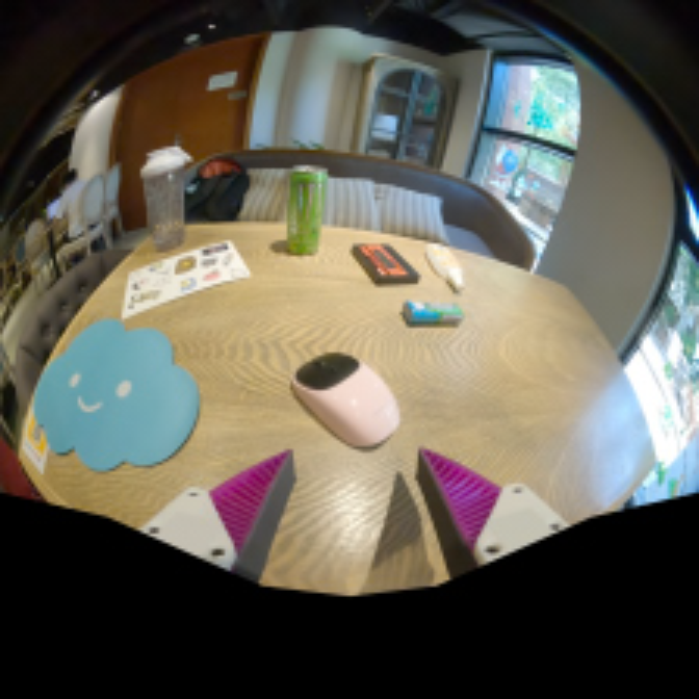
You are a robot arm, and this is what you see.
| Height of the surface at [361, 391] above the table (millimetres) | 28 |
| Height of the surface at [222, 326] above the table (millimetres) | 0 |
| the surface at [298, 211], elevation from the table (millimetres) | 80 |
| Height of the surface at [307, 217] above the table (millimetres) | 72 |
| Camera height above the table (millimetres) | 216 |
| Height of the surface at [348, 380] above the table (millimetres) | 29 |
